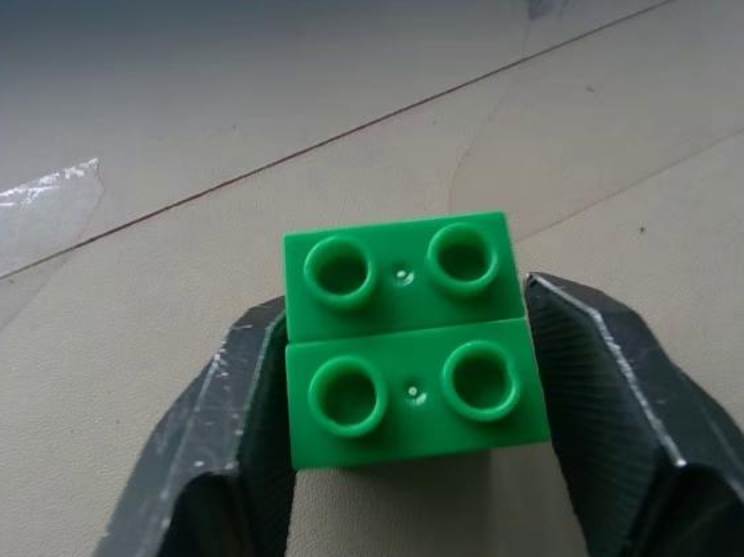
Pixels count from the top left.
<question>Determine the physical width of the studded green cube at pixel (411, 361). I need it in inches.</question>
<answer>Approx. 1.4 in</answer>
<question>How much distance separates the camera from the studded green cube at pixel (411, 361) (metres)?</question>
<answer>Approx. 0.078 m</answer>
